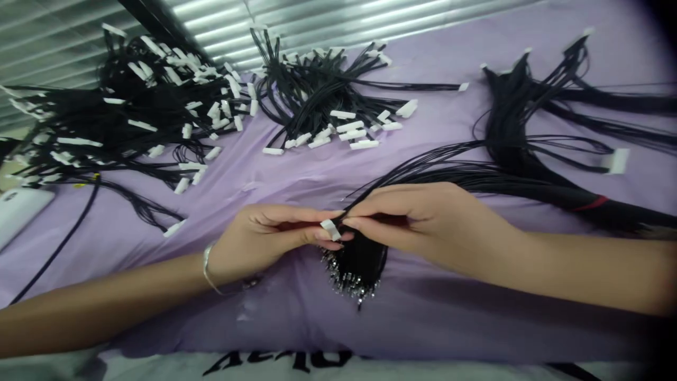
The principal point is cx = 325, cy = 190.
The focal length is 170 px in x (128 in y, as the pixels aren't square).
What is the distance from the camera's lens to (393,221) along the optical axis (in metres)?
0.121

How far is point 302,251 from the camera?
0.171 metres

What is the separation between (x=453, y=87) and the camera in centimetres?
24.2

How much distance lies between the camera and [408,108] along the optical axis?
0.226 m

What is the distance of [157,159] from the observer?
0.285 metres

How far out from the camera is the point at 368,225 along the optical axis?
0.405 ft

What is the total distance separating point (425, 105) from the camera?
0.778 feet

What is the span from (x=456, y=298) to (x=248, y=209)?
0.199m

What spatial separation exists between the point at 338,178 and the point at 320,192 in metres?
0.033

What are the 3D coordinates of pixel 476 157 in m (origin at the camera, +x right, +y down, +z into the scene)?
(0.175, -0.050, 0.193)

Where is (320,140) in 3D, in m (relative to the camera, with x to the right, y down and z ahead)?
(-0.006, -0.091, 0.230)

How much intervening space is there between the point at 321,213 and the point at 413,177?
122mm

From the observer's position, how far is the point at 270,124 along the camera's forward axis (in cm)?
28.2

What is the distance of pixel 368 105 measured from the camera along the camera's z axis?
245 mm

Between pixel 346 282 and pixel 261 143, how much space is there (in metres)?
0.262

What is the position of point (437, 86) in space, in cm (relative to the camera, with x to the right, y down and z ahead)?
(16.7, -20.5, 24.8)

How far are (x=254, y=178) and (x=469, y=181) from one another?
0.244 metres
